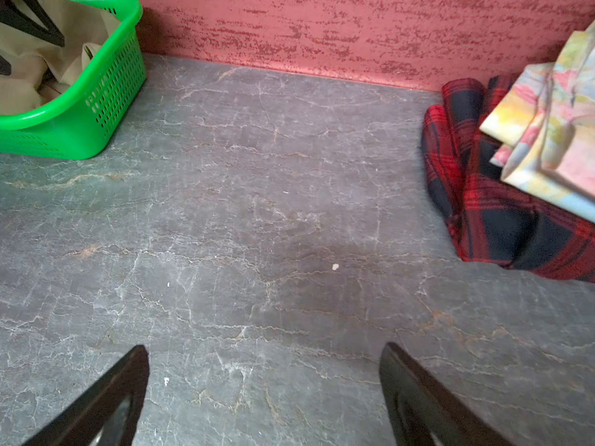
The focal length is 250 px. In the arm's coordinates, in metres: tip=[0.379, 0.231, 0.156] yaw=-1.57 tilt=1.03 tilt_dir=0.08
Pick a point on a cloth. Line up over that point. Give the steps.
Cloth: at (508, 229)
Where the gripper would land: (278, 373)
Offset right in the picture ≈ 0.200 m
Offset up in the picture ≈ 0.095 m
Picture right, in the arm's axes = (cos(yaw), sin(yaw)) = (cos(-1.57), sin(-1.57)) = (0.001, -1.000)
Picture up, in the arm's axes = (-sin(yaw), cos(yaw)) = (1.000, 0.001)
Move = offset right × picture right + offset up × picture up = 0.200 × (0.001, -1.000) + 0.095 × (1.000, 0.001) = (0.095, -0.200) m
Goal = tip + move = (0.379, 0.231) + (0.095, -0.200) = (0.474, 0.031) m
Distance to move = √(0.095² + (-0.200)²) = 0.221 m
Lined up already (within 0.02 m)? 0.221 ≥ 0.02, so no
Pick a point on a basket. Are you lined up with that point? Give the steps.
Basket: at (67, 129)
Where the gripper would land: (278, 373)
Offset right in the picture ≈ -0.230 m
Offset up in the picture ≈ 0.228 m
Picture right, in the arm's axes = (cos(yaw), sin(yaw)) = (cos(-1.57), sin(-1.57)) = (0.001, -1.000)
Picture up, in the arm's axes = (-sin(yaw), cos(yaw)) = (1.000, 0.001)
Move = offset right × picture right + offset up × picture up = -0.230 × (0.001, -1.000) + 0.228 × (1.000, 0.001) = (0.228, 0.230) m
Goal = tip + move = (0.379, 0.231) + (0.228, 0.230) = (0.607, 0.461) m
Distance to move = √(0.228² + 0.230²) = 0.324 m
Lined up (within 0.02 m)? 0.324 ≥ 0.02, so no
